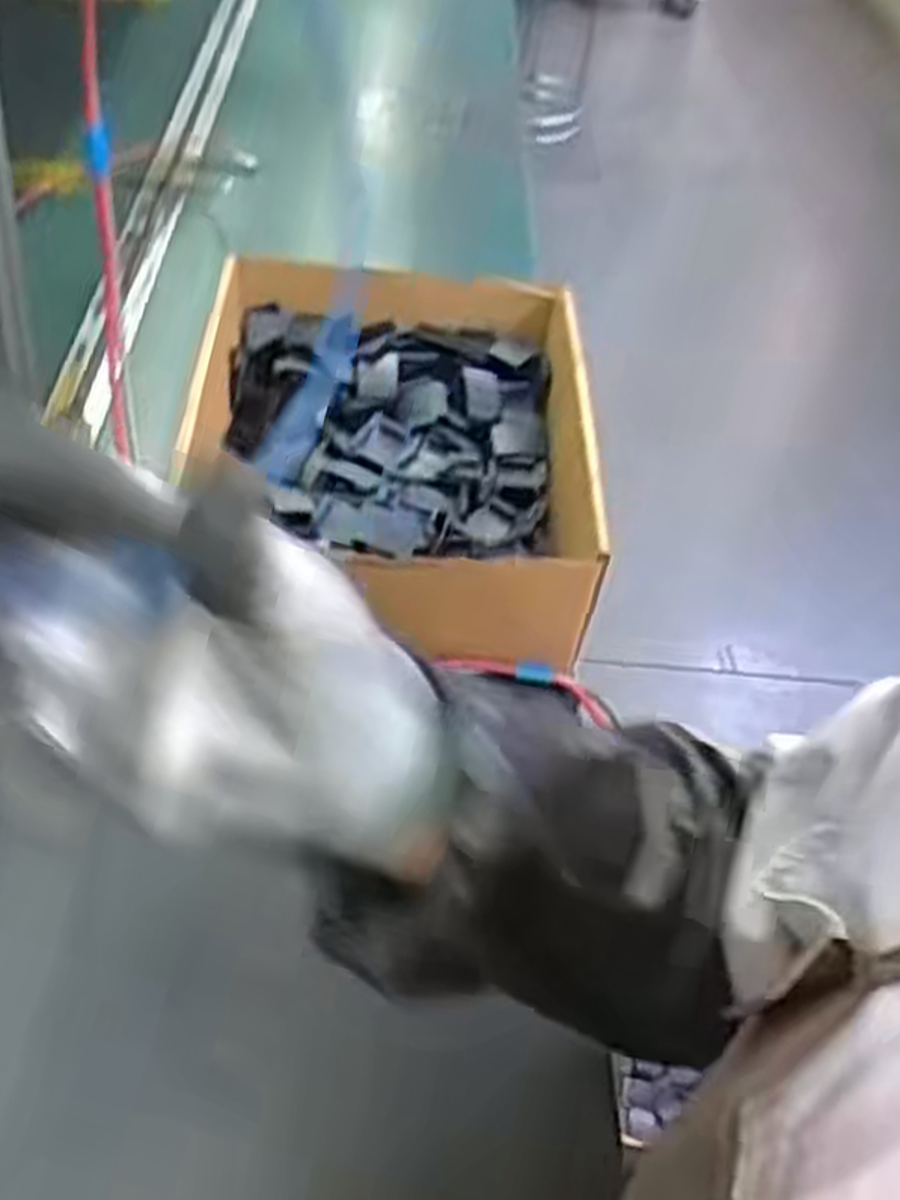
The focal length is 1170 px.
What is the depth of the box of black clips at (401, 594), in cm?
69.2
